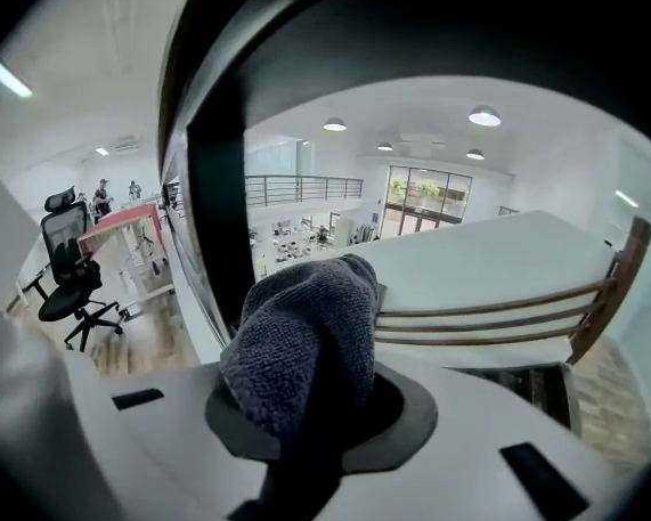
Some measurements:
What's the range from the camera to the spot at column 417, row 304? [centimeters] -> 151.4 centimeters
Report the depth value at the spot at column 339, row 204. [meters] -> 6.840 meters
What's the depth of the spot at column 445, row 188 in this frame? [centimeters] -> 549.2 centimeters
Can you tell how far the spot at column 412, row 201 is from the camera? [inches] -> 258.4 inches
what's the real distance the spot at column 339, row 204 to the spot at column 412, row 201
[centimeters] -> 308.0 centimeters
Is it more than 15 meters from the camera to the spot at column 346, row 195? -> nope
